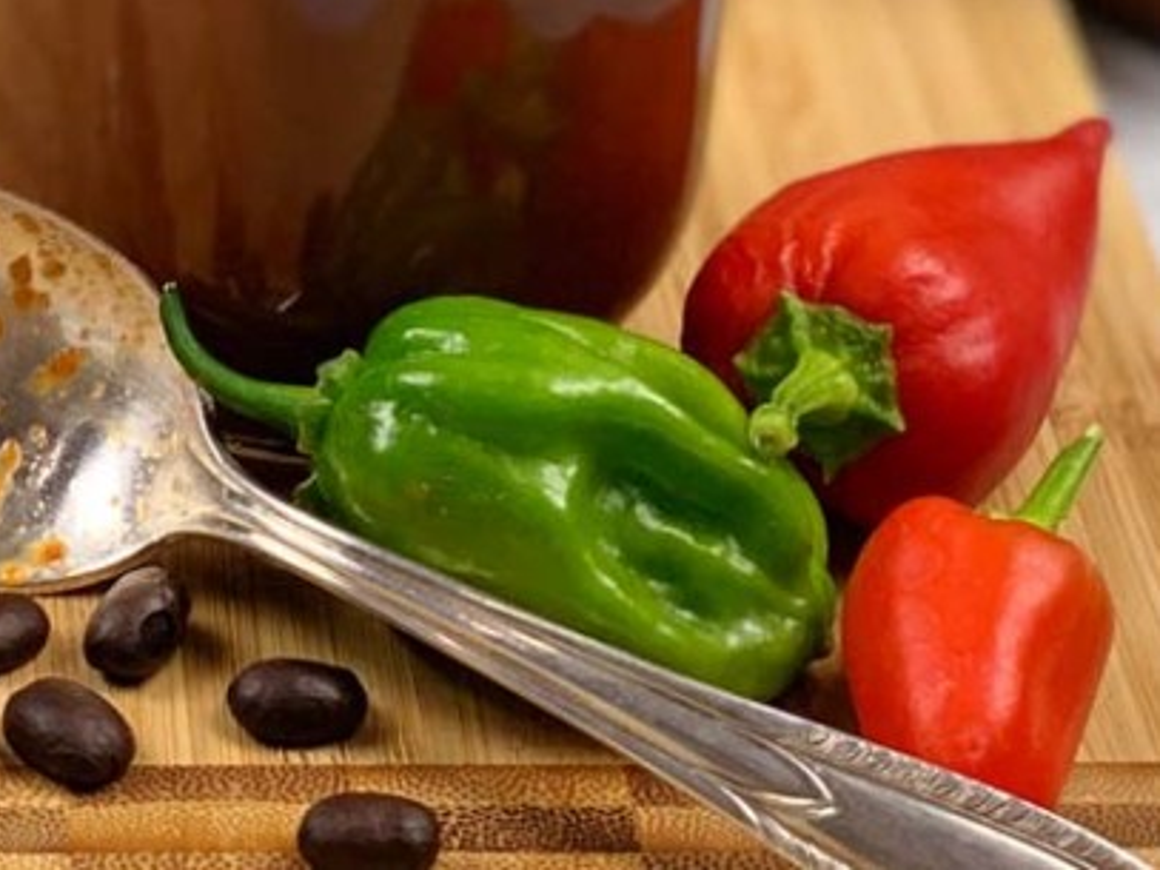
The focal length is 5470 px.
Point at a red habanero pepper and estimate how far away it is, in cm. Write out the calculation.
Pixel: (907, 312)
Edge pixels: (759, 415), (1107, 141)
Apparent size = sqrt((1107 - 759)^2 + (415 - 141)^2) = 443 px
True size ≈ 3.6 cm
Distance from the camera = focal length * true size / apparent size = 5470 * 3.6 / 443 = 44.5 cm
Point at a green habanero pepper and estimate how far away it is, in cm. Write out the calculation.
Pixel: (562, 477)
Edge pixels: (163, 306), (830, 597)
Apparent size = sqrt((830 - 163)^2 + (597 - 306)^2) = 728 px
True size ≈ 5.6 cm
Distance from the camera = focal length * true size / apparent size = 5470 * 5.6 / 728 = 42.1 cm
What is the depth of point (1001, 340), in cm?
44.0
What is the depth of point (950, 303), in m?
0.439
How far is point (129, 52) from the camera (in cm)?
44.6
